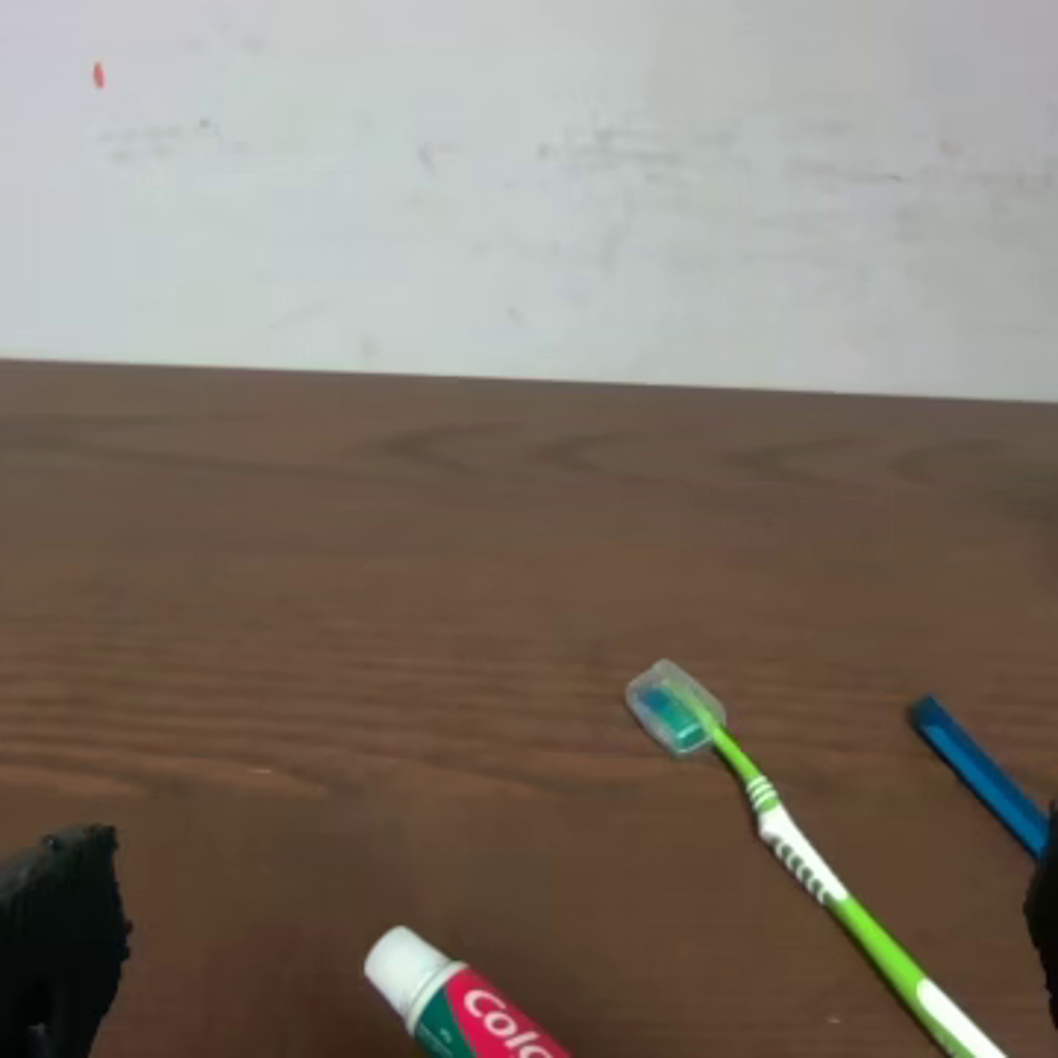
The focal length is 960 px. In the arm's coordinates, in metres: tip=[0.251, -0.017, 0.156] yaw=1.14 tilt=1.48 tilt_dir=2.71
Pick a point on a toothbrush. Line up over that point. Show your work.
Toothbrush: at (680, 709)
Where the gripper would land: below the picture
Offset right in the picture ≈ 0.059 m
Offset up in the picture ≈ 0.201 m
Picture right, in the arm's axes = (cos(yaw), sin(yaw)) = (cos(1.14), sin(1.14)) = (0.418, 0.909)
Picture up, in the arm's axes = (-sin(yaw), cos(yaw)) = (-0.909, 0.418)
Move = offset right × picture right + offset up × picture up = 0.059 × (0.418, 0.909) + 0.201 × (-0.909, 0.418) = (-0.158, 0.138) m
Target = tip + move = (0.251, -0.017) + (-0.158, 0.138) = (0.093, 0.121) m
Distance to move = √((-0.158)² + 0.138²) = 0.210 m
Lined up before the move (within 0.02 m)? 0.210 ≥ 0.02, so no
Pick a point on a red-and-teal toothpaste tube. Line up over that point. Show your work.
Red-and-teal toothpaste tube: at (418, 974)
Where the gripper would land: below the picture
Offset right in the picture ≈ -0.022 m
Offset up in the picture ≈ 0.086 m
Picture right, in the arm's axes = (cos(yaw), sin(yaw)) = (cos(1.14), sin(1.14)) = (0.418, 0.909)
Picture up, in the arm's axes = (-sin(yaw), cos(yaw)) = (-0.909, 0.418)
Move = offset right × picture right + offset up × picture up = -0.022 × (0.418, 0.909) + 0.086 × (-0.909, 0.418) = (-0.087, 0.016) m
Target = tip + move = (0.251, -0.017) + (-0.087, 0.016) = (0.164, -0.001) m
Distance to move = √((-0.087)² + 0.016²) = 0.088 m
Lined up before the move (within 0.02 m)? 0.088 ≥ 0.02, so no
